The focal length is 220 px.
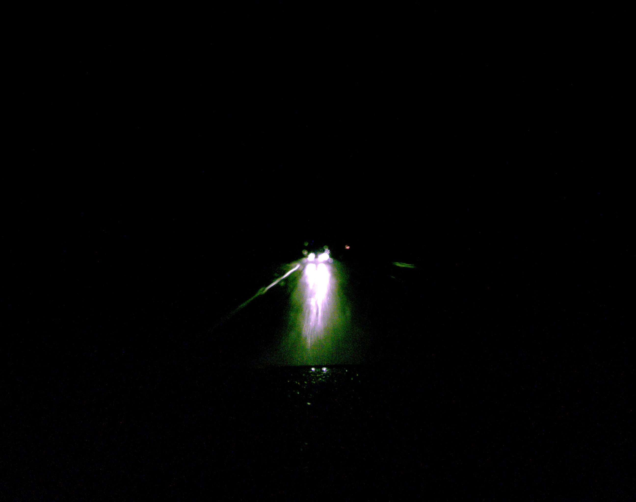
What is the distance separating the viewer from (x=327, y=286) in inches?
415

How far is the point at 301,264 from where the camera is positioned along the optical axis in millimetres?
28547

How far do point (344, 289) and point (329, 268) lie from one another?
37.9 feet

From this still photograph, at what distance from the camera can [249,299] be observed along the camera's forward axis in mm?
7505

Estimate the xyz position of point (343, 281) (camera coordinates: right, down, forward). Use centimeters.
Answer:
(126, 148, 1169)

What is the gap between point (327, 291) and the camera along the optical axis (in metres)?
9.11

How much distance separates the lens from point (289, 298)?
8150 mm

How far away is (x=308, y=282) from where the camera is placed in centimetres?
1220

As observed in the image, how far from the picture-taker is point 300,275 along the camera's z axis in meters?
15.4

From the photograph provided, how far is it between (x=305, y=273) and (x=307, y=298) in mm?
8669

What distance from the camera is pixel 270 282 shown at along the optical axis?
10.4m

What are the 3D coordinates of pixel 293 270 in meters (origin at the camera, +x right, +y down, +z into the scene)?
(-2.17, 1.47, 18.98)

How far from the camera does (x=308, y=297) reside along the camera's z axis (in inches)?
321

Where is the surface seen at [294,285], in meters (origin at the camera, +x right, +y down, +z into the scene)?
(-1.25, 1.62, 11.41)
